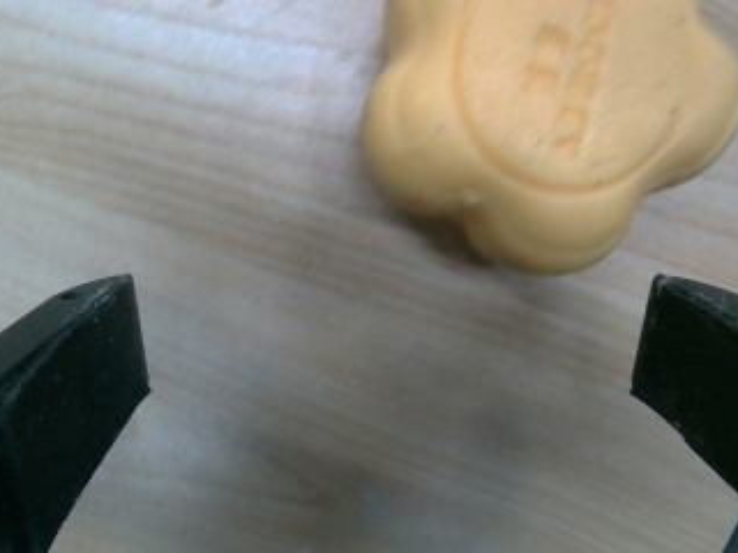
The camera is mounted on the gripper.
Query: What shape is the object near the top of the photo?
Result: Like a flower with rounded petals
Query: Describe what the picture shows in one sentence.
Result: A yellow-orange, flower-shaped object with raised lettering sits on a light wood-grain surface, with two dark gripper fingers at the left and right edges.
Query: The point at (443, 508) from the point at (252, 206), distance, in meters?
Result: 0.087 meters
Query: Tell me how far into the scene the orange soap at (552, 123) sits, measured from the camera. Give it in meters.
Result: 0.078 meters
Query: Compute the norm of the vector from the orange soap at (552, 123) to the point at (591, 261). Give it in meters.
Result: 0.025 meters
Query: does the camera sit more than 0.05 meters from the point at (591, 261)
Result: yep
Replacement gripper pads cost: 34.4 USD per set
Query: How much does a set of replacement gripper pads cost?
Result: A set of replacement gripper pads costs 34.4 USD.
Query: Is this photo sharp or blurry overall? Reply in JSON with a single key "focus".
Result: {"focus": "blurry"}
